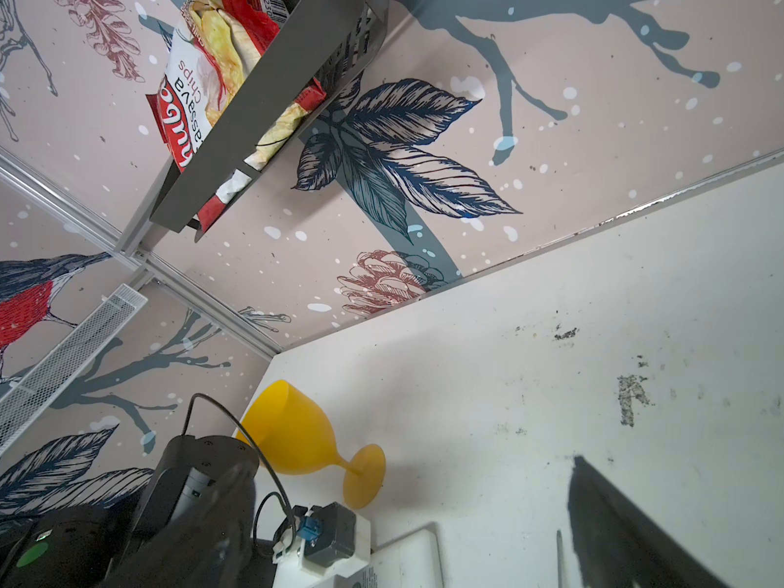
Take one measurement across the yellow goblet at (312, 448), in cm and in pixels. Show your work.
Actual size ≈ 18.6 cm
Opposite edges: (251, 405), (377, 493)
Size in the image = √((377 - 251)² + (493 - 405)²) = 154 px
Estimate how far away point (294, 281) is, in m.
0.745
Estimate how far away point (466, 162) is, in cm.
46.7
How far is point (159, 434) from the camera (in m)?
0.726
